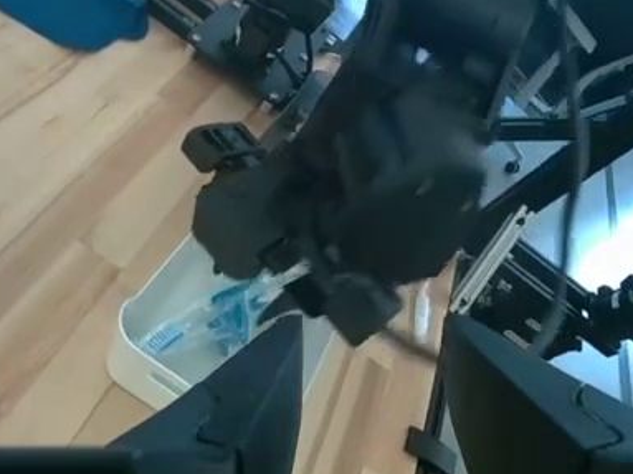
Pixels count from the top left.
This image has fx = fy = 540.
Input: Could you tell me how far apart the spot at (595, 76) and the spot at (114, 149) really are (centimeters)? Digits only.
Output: 193.9
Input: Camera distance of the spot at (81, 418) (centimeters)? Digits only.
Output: 37.6
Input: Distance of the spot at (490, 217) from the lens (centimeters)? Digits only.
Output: 66.1
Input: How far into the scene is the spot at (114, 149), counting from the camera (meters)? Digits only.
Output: 0.504
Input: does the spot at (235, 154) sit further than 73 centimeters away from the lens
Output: no
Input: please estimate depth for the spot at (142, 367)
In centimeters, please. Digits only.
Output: 35.0
